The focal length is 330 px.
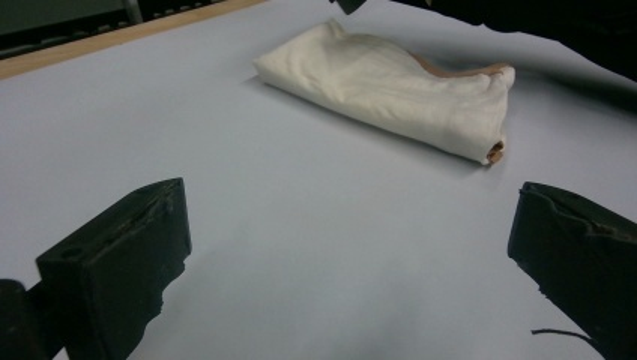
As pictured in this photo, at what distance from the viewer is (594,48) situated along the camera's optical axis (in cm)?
30.0

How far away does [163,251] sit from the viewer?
0.07 m

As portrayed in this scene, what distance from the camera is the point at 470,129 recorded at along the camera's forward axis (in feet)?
0.75

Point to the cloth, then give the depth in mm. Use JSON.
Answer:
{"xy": [391, 83], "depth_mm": 288}

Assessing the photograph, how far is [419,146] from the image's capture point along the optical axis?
0.829 feet

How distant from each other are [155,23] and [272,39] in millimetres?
204

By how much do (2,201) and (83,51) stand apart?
0.919 feet

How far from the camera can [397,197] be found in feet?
0.69

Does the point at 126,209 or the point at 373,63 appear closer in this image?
the point at 126,209

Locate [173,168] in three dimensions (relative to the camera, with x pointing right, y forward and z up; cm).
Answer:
(-9.8, 21.9, 0.8)

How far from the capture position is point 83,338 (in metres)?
0.06

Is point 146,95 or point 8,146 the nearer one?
point 8,146

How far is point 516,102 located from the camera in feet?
1.05

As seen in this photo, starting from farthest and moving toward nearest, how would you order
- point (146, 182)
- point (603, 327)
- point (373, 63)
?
point (373, 63), point (146, 182), point (603, 327)

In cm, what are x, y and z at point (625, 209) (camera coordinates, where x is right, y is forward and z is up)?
(20.9, 22.0, -2.0)

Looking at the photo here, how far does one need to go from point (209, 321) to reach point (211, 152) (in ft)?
0.40

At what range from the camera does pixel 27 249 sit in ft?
0.56

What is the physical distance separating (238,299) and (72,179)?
0.14 meters
